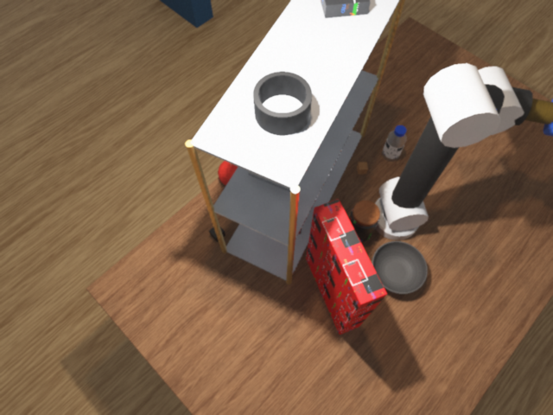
What is the direct line distance between the jar at x=365, y=219 and the box at x=342, y=268? (Unit: mm) It's about 277 millimetres.
Say which is more distant from the camera: the bottle at x=394, y=143 or the box at x=342, y=268. It would be the bottle.
Work out which of point x=400, y=161 and point x=344, y=344 is closer to the camera. Point x=344, y=344 is closer.
what depth is the jar at x=365, y=219 at
(Unit: mm) Around 1042 millimetres.
Along the viewing direction, how far away is point x=500, y=208? (Unit: mm) I'd say 1178 millimetres.
Distance from point x=397, y=253 to the bottle at x=394, y=143? (Unit: mm) approx 303 millimetres
How far would I have to move to get from point x=525, y=237 to point x=433, y=196 in a straight line? (Unit: mm) Straight line: 258 millimetres.
distance from point x=344, y=344 to point x=528, y=262? (Unit: mm) Close to 534 millimetres.
